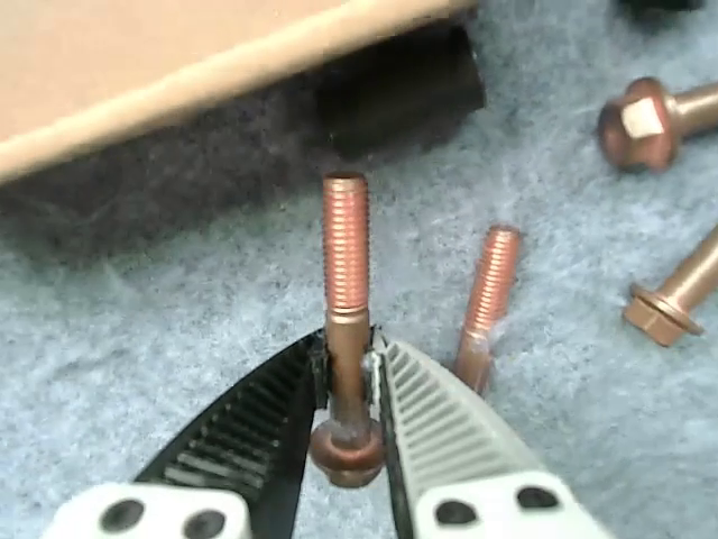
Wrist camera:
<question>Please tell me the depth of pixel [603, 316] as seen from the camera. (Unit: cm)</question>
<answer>Approximately 14.4 centimeters.</answer>
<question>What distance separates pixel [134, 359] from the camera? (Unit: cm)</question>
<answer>Approximately 15.6 centimeters.</answer>
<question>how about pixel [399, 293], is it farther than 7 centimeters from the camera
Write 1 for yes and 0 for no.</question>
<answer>1</answer>
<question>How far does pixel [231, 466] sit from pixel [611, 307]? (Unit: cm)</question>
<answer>Approximately 11.1 centimeters.</answer>
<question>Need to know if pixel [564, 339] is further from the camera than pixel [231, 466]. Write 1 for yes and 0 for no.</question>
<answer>1</answer>
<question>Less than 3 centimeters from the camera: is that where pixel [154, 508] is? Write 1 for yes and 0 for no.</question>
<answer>0</answer>
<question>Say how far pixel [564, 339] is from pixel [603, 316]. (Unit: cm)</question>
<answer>Approximately 1.2 centimeters.</answer>
